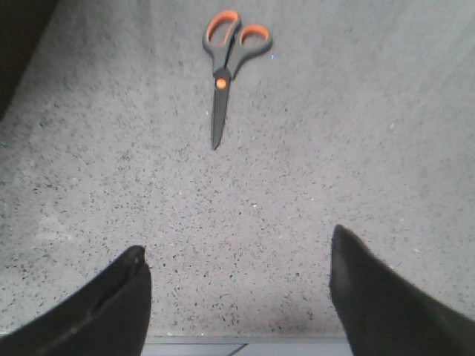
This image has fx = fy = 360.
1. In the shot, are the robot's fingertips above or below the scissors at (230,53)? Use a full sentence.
In the shot, the robot's fingertips are below the scissors at (230,53).
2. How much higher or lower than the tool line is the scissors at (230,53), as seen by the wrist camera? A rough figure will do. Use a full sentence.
In the end effector's frame, the scissors at (230,53)'s up/down displacement from the approach line is 2 inches up.
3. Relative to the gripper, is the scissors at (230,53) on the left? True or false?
true
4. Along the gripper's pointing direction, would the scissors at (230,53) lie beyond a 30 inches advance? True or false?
false
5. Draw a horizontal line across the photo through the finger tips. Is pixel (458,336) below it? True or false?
True.
